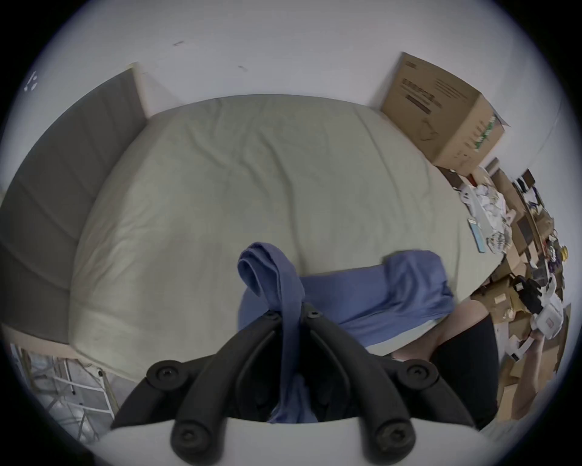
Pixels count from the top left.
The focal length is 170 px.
Q: what is distance between the spot at (185, 242) and the spot at (177, 279)
In millimetres, please.
A: Just about 81 mm.
Q: Which one is closer to the lens, the spot at (221, 182) or the spot at (209, 106), in this image?
A: The spot at (221, 182) is closer to the camera.
Q: Estimate the distance that separates the spot at (194, 303) and the spot at (209, 106). In millimetres, please.
A: Roughly 891 mm.
Q: depth of the spot at (185, 242)
In millimetres, please.
A: Looks like 324 mm.
Q: Determine the distance from the spot at (423, 330) to the spot at (329, 145). In millimetres, please.
A: About 619 mm.
